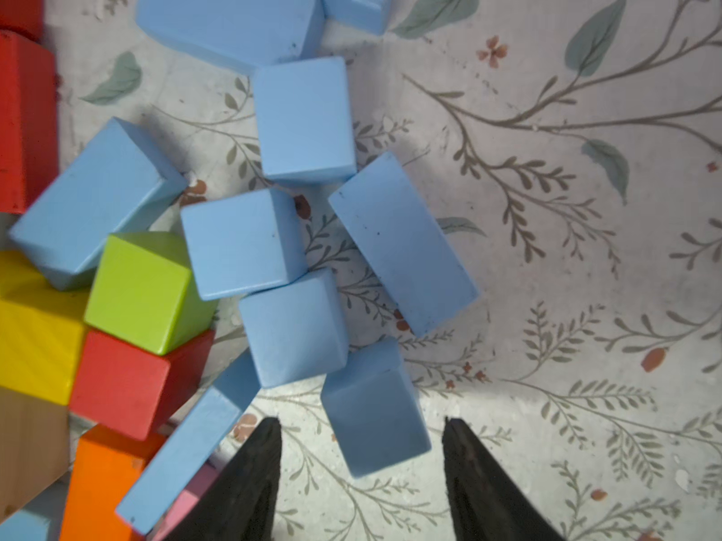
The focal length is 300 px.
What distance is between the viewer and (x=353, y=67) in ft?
0.388

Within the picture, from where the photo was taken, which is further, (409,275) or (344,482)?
(344,482)

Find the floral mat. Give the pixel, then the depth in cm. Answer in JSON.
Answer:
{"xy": [590, 281], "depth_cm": 12.4}

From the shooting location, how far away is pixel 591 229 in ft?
0.400

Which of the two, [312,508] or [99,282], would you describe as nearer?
[99,282]

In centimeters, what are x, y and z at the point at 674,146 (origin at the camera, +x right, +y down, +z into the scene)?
(12.4, -4.6, 11.7)

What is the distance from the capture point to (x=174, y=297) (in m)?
0.101

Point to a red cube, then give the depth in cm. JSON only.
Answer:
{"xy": [129, 379], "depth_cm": 10.5}

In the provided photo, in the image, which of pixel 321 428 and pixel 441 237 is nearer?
pixel 441 237

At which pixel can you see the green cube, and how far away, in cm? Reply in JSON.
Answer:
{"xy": [144, 290], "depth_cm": 10.2}

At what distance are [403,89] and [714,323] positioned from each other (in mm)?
156

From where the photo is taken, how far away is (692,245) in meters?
0.121

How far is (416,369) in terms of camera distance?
0.431ft

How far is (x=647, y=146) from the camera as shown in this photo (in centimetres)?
11.7

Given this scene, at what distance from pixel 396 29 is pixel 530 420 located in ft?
0.528

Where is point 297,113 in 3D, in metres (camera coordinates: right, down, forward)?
(-0.020, -0.046, 0.094)

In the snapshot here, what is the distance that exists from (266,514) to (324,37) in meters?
0.152

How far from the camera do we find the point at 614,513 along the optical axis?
13.5 cm

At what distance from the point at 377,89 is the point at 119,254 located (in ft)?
0.355

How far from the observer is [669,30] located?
0.369 feet
